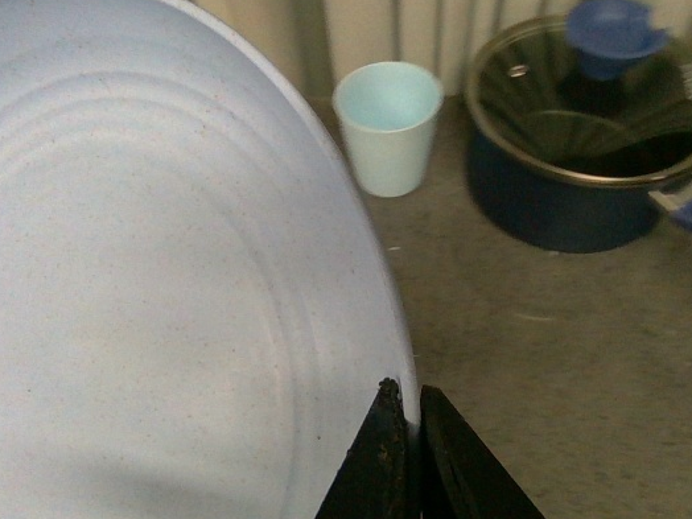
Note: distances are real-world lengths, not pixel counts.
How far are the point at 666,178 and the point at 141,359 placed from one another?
0.32 meters

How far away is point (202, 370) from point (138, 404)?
0.02 metres

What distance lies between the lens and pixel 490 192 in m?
0.39

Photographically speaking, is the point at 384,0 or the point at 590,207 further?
the point at 384,0

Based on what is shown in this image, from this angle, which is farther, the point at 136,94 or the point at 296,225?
the point at 136,94

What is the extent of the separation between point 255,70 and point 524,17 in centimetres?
39.3

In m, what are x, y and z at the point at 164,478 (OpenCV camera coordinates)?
(-0.047, 0.057, 0.133)

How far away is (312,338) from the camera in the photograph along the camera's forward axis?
119 millimetres

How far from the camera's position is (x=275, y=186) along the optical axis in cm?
12.0

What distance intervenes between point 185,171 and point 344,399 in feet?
0.23

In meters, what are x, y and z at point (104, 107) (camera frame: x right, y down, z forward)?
(-0.066, -0.042, 0.146)

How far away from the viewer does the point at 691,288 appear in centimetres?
36.9

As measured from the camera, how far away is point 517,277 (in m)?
0.39

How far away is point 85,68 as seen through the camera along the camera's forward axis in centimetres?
14.4

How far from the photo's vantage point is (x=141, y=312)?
140 millimetres

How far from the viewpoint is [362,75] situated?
0.41 meters

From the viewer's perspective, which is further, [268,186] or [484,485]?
[268,186]
